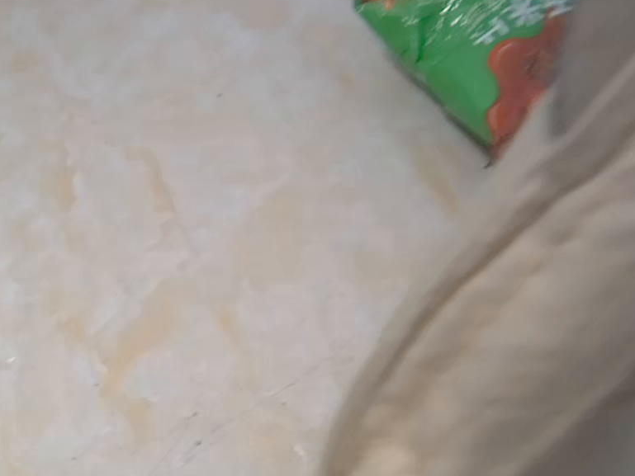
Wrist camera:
distance from camera to pixel (5,275)?
[A] 248 millimetres
[B] 772 millimetres
[C] 529 millimetres
[D] 362 millimetres
Answer:
A
distance from camera to pixel (55,391)?
[A] 421 millimetres
[B] 212 millimetres
[C] 107 millimetres
[D] 836 millimetres
Answer:
B
distance from camera to pixel (305,30)?
[A] 183 millimetres
[B] 384 millimetres
Answer:
B
